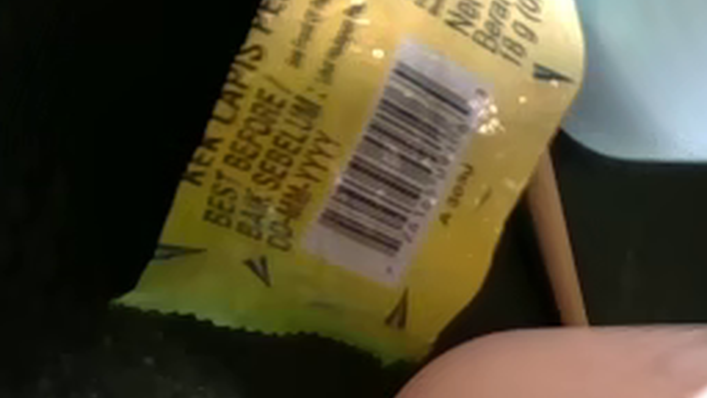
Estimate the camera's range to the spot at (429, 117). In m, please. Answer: 0.128 meters.
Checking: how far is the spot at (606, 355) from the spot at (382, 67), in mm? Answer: 48 millimeters.
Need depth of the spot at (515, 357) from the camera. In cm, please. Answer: 12.8 centimeters.
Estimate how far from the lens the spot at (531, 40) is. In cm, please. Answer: 13.4 centimeters.
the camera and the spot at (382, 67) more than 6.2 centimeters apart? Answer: Yes.
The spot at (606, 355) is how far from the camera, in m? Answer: 0.109 meters.
